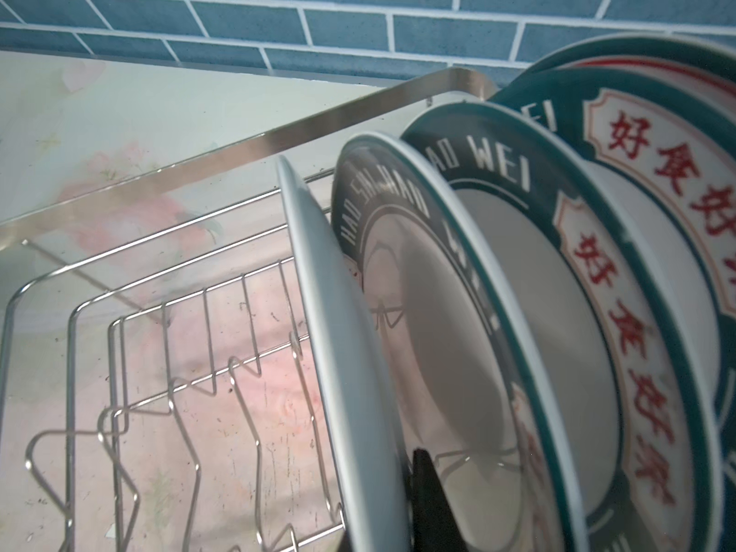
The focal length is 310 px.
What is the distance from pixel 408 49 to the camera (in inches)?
13.18

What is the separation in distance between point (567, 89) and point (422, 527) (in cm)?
13.0

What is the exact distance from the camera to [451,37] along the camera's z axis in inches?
12.30

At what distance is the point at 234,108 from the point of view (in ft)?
1.159

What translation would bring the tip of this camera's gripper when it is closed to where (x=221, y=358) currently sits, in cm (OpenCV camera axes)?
(-12.1, 0.7, 16.3)

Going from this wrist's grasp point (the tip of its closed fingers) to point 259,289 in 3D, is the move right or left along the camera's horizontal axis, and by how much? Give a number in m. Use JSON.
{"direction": "left", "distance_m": 0.097}

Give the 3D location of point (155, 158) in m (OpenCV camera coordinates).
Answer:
(-0.213, -0.110, 0.342)

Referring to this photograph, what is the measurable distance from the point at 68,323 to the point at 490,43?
1.482ft

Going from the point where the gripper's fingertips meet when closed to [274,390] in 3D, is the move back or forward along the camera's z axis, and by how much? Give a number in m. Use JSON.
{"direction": "forward", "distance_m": 0.147}

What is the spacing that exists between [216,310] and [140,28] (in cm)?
35.1

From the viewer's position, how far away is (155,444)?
0.781ft

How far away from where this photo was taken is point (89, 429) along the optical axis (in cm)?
25.0

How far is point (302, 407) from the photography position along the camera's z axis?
0.759 feet

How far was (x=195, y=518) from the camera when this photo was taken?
21.6 cm

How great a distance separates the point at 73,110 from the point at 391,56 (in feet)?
1.161

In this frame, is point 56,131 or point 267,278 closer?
point 267,278

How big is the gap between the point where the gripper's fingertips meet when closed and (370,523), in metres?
0.044

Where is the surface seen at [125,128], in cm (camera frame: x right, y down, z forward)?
(-25.5, -14.5, 36.2)

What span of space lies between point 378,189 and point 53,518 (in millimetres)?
314

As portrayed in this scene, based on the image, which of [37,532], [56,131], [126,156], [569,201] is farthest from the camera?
[56,131]

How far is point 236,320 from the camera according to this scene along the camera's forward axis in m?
0.264

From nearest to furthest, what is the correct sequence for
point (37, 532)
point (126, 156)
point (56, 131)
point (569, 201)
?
1. point (569, 201)
2. point (37, 532)
3. point (126, 156)
4. point (56, 131)

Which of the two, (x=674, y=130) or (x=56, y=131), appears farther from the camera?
(x=56, y=131)

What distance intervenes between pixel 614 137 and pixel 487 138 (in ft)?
0.141

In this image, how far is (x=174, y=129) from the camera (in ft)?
1.159

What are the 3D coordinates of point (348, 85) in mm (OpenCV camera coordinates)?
(-18, -190, 343)
